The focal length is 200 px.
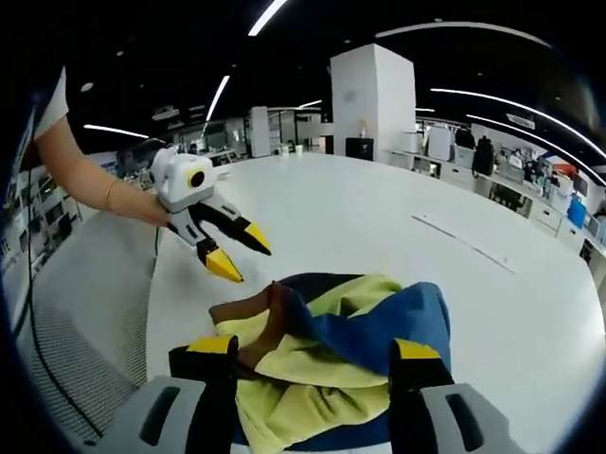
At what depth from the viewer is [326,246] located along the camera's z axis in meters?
0.346

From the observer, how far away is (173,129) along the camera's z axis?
4443 millimetres

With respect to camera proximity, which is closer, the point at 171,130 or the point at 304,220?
the point at 304,220

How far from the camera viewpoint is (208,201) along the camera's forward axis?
0.841 ft

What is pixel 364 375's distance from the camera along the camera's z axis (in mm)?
119

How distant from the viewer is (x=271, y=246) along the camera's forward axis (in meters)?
0.352

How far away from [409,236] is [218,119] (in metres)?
6.798

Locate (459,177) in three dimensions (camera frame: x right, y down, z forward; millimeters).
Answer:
(1620, -745, 1634)

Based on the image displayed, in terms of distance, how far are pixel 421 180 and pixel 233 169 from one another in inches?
43.91

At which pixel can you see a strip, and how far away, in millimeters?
(470, 244), 330 millimeters

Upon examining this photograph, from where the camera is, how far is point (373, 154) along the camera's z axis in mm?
2480

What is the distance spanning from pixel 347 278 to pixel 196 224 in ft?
0.692

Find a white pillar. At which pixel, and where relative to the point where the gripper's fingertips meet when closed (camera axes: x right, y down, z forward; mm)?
[379, 104], offset (914, -1953, 1950)

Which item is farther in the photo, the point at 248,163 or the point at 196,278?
the point at 248,163

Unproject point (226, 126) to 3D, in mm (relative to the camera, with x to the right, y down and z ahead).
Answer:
(-2639, -3802, 5133)

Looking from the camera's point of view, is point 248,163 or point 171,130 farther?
point 171,130

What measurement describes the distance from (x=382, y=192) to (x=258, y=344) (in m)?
0.600

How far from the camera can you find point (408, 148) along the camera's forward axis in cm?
212.0

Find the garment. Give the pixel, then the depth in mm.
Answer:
(331, 350), 142 mm

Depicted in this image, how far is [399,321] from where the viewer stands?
0.455 ft
